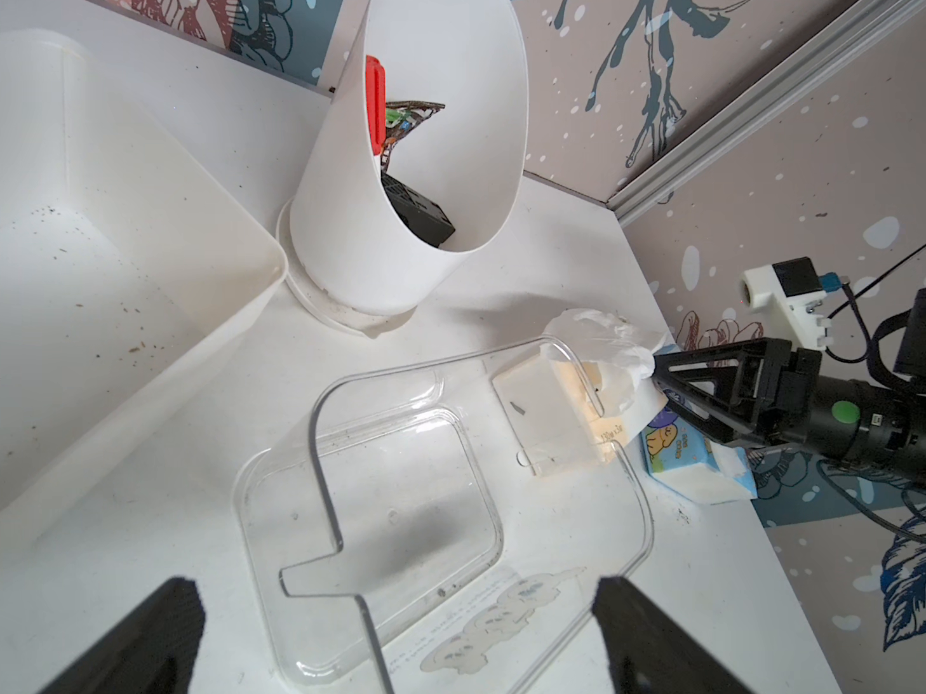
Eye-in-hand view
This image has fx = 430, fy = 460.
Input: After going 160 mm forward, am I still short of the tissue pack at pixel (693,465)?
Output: Yes
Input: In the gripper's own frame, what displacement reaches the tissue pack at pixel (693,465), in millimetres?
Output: Right: 282 mm / down: 189 mm / forward: 258 mm
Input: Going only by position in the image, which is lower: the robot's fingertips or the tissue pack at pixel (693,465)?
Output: The robot's fingertips
